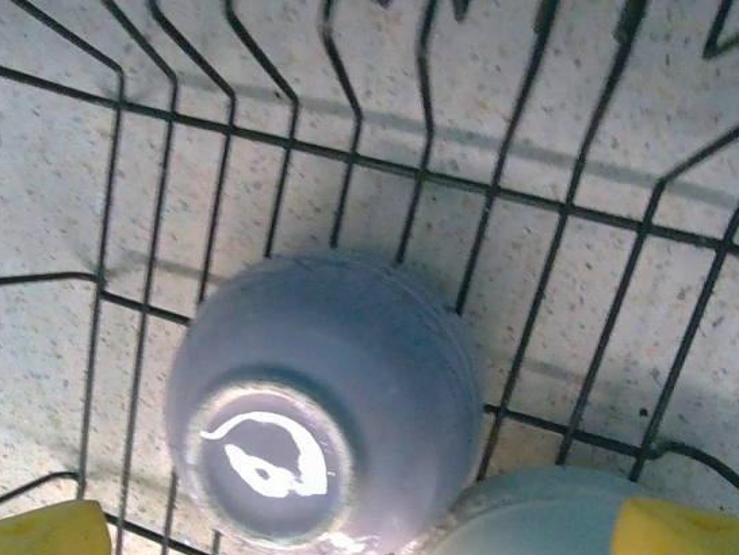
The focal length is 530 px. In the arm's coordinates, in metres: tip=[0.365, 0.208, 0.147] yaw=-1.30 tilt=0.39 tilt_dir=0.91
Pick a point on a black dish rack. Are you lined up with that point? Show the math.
Black dish rack: at (654, 447)
Spot straight below the gripper: (407, 424)
Gap right in the picture ≈ 0.086 m
Gap up in the picture ≈ -0.029 m
Picture right, in the arm's axes = (cos(yaw), sin(yaw)) = (cos(-1.30), sin(-1.30)) = (0.267, -0.964)
Picture up, in the arm's axes = (-sin(yaw), cos(yaw)) = (0.964, 0.267)
Move = gap right * picture right + gap up * picture up = 0.086 * (0.267, -0.964) + (-0.029) * (0.964, 0.267) = (-0.005, -0.091) m
New position = tip + move = (0.365, 0.208) + (-0.005, -0.091) = (0.360, 0.117) m
Distance to move = sqrt((-0.005)^2 + (-0.091)^2) = 0.091 m
Lined up (within 0.02 m)? 0.091 >= 0.02, so no
